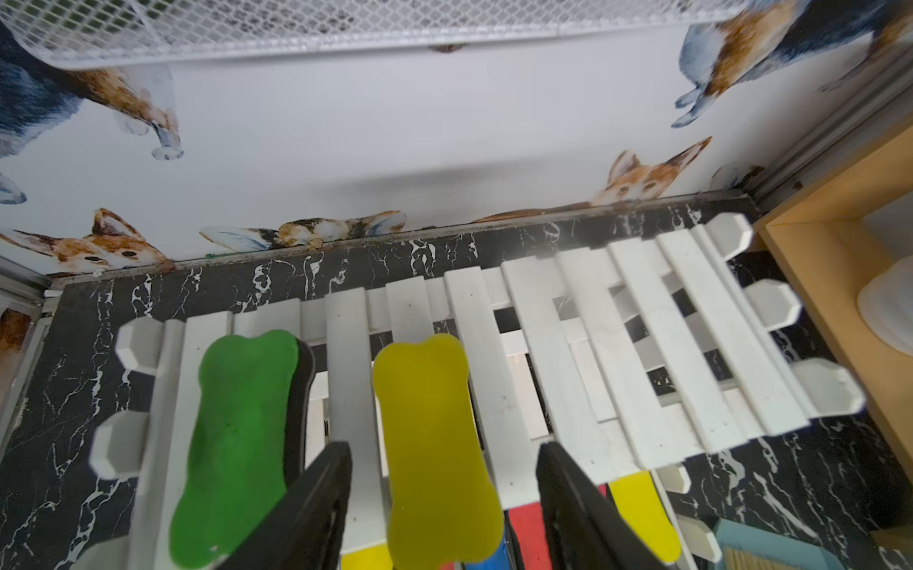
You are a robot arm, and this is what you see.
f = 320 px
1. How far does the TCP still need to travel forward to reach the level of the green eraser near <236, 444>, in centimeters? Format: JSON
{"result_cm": 1.2}
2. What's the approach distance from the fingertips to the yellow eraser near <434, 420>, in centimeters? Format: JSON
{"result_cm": 1.5}
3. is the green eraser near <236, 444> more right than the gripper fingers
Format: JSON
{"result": false}
